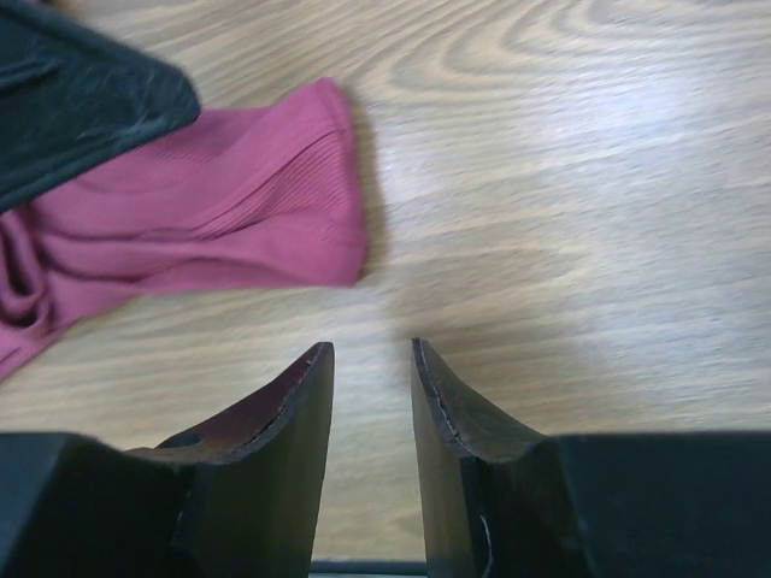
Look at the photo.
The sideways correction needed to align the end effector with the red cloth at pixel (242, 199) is 0.05 metres left.
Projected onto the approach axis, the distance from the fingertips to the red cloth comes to 0.06 metres.
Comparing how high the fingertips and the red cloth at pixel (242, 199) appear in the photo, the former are lower.
